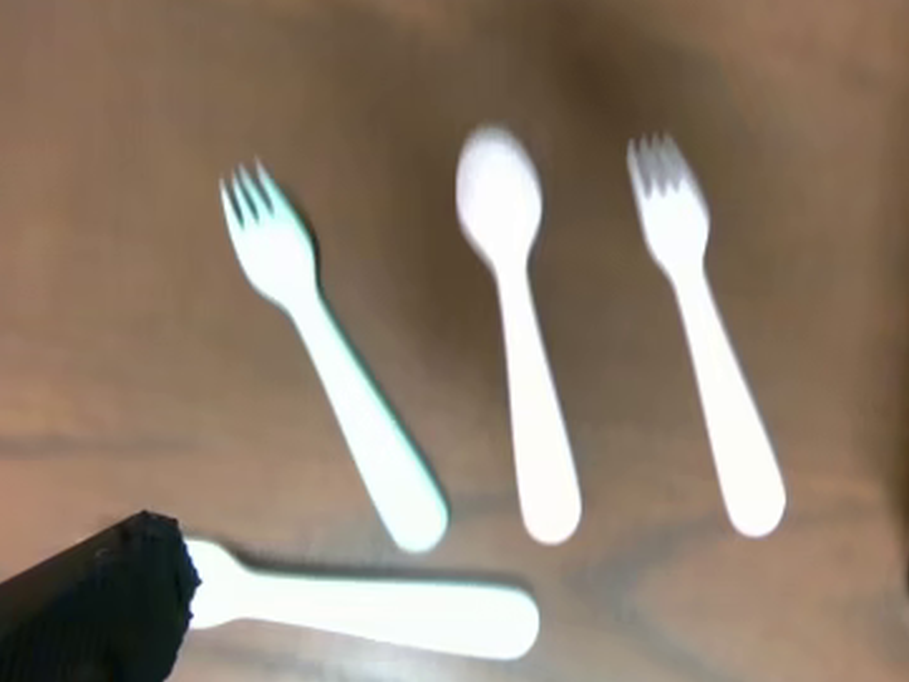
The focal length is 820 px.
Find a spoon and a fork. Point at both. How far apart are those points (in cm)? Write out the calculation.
Spoon: pixel (497, 182), depth ≈ 32.5 cm
Fork: pixel (273, 245), depth ≈ 30.9 cm
Difference in the image plane ≈ 8.7 cm
Depth difference = 32.5 - 30.9 = 1.6 cm
Distance = √(difference in the image plane² + depth difference²) = √(8.7² + 1.6²) = 8.8 cm
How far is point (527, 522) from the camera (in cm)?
30.6
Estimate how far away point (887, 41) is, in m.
0.362
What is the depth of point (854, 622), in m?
0.310
